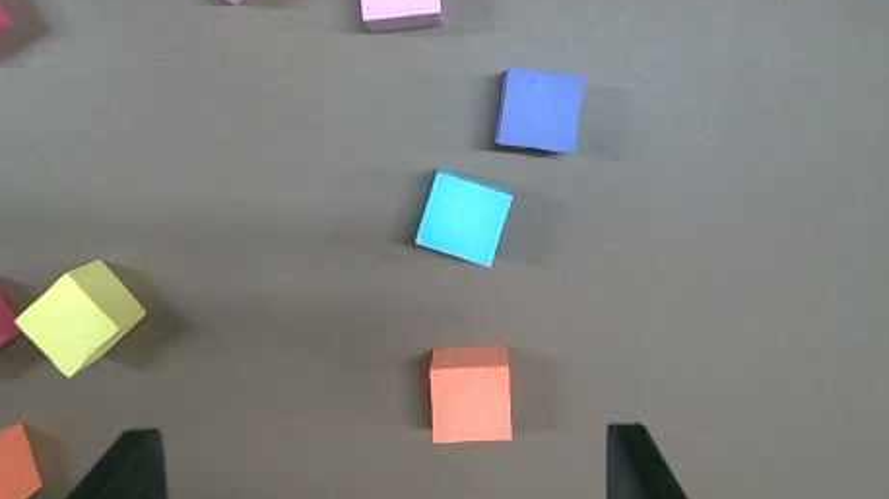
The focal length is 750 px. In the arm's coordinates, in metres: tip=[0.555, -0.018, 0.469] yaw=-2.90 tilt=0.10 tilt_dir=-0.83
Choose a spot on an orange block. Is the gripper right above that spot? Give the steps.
Orange block: at (470, 391)
Where the gripper would land: (443, 225)
Gap right in the picture ≈ 0.019 m
Gap up in the picture ≈ -0.130 m
Picture right, in the arm's axes = (cos(yaw), sin(yaw)) = (cos(-2.90), sin(-2.90)) = (-0.971, -0.239)
Picture up, in the arm's axes = (-sin(yaw), cos(yaw)) = (0.239, -0.971)
Move = gap right × picture right + gap up × picture up = 0.019 × (-0.971, -0.239) + (-0.130) × (0.239, -0.971) = (-0.050, 0.122) m
Goal = tip + move = (0.555, -0.018) + (-0.050, 0.122) = (0.505, 0.104) m
Distance to move = √((-0.050)² + 0.122²) = 0.132 m
Lined up (within 0.02 m)? 0.132 ≥ 0.02, so no
